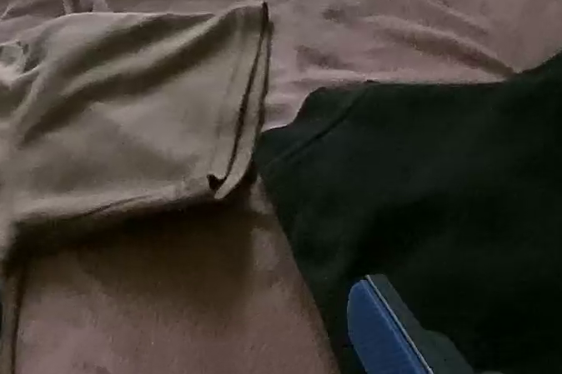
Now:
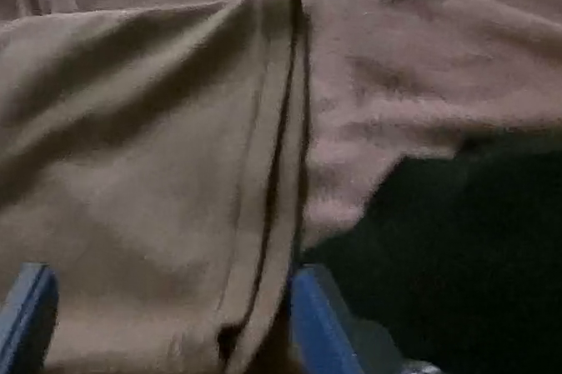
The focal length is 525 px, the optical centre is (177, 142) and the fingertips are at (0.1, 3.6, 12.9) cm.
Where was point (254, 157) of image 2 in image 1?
[231, 100]
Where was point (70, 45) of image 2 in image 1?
[109, 31]
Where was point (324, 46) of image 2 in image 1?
[280, 39]
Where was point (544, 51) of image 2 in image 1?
[426, 46]
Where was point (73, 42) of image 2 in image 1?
[111, 30]
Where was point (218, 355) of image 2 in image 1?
[209, 185]
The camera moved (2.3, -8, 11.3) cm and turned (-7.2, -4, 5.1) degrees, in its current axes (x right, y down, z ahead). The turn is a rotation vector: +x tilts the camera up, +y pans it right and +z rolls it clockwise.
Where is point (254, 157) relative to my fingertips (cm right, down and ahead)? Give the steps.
Same point in image 1: (231, 100)
Lens distortion: small
Corrected for the turn = (231, 100) rotated by (7.2, 4, -5.1) degrees = (263, 25)
Shift in y = 25 - 157 = -132 px
Pixels from centre = 25 - 142 = -117 px
Depth = (focal length * move down - pixels from centre * move ahead) / shift = (525 * (-8) - (-117) * 11.3) / (-132) = (-4200 - (-1322.1)) / (-132) = -2877.9 / (-132) = 21.8 cm
Right of the camera = (x - centre x) * depth / focal length = (254 - 177) * 21.8 / 525 = 3.2 cm
Down from the camera = (y - centre y) * depth / focal length = (157 - 142) * 21.8 / 525 = 0.6 cm
From the fingertips = (right, down, depth) - fingertips = (3.2, 0.6, 21.8) - (0.1, 3.6, 12.9) = (3.1, -3.0, 8.9) cm
Between the fingers? no
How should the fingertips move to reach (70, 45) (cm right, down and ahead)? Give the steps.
Same point in image 1: (109, 31)
Lens distortion: small
Corrected for the turn = (109, 31) rotated by (7.2, 4, -5.1) degrees = (131, -34)
Shift in y = -34 - 45 = -79 px
Pixels from centre = -34 - 142 = -176 px
Depth = (focal length * move down - pixels from centre * move ahead) / shift = (525 * (-8) - (-176) * 11.3) / (-79) = (-4200 - (-1988.8)) / (-79) = -2211.2 / (-79) = 28.0 cm
Right of the camera ~ -5.9 cm
Down from the camera ~ -5.3 cm
From the fingertips = (right, down, depth) - fingertips = (-5.9, -5.3, 28.0) - (0.1, 3.6, 12.9) = (-6.0, -8.9, 15.1) cm
Between the fingers? no
